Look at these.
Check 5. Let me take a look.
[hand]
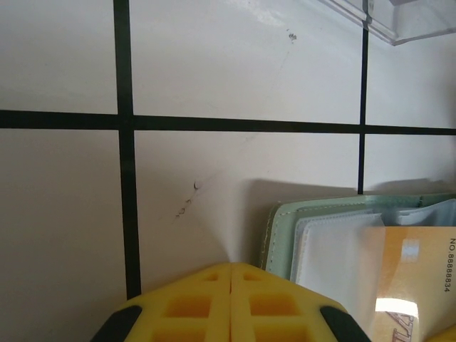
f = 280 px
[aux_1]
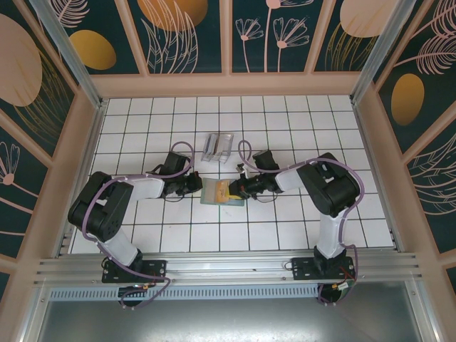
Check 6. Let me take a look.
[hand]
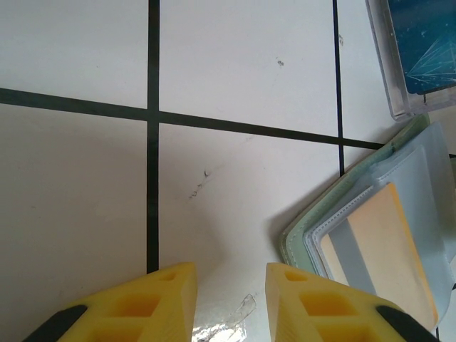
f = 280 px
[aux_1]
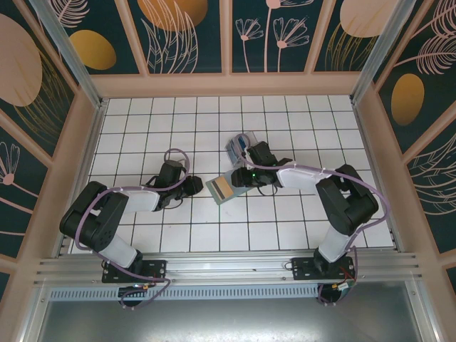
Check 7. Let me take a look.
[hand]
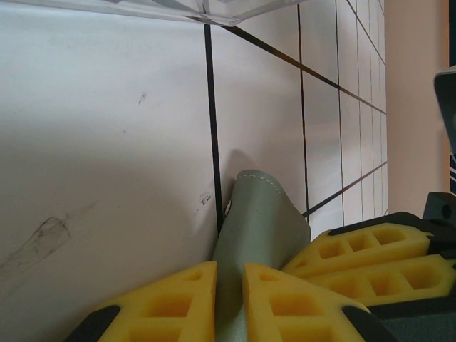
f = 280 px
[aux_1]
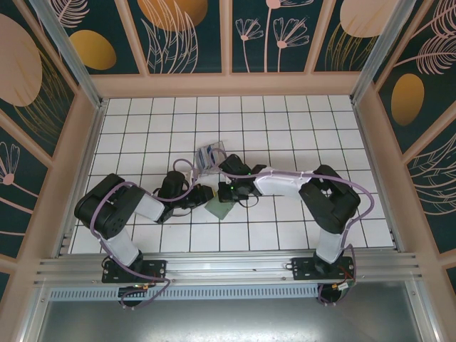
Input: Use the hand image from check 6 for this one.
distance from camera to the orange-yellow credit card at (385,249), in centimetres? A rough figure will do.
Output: The orange-yellow credit card at (385,249) appears at a camera distance of 15 cm.
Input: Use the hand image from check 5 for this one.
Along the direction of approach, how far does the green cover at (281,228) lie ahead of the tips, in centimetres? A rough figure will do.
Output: Projected onto the approach axis, the distance from the fingertips to the green cover at (281,228) comes to 1 cm.
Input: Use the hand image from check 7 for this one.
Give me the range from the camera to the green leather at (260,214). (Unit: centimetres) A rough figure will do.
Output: Looking through the camera, the green leather at (260,214) is about 11 cm away.
